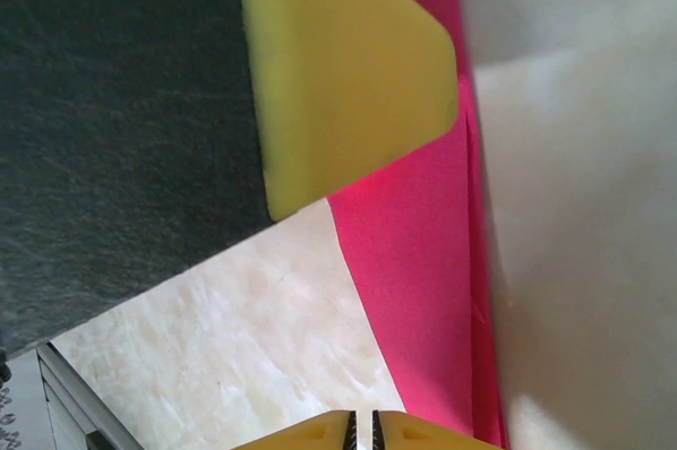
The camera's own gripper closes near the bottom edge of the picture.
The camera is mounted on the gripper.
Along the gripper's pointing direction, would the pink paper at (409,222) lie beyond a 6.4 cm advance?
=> no
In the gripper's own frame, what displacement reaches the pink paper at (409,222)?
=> Move the gripper 0.4 in right, 1.3 in up and 1.5 in forward.
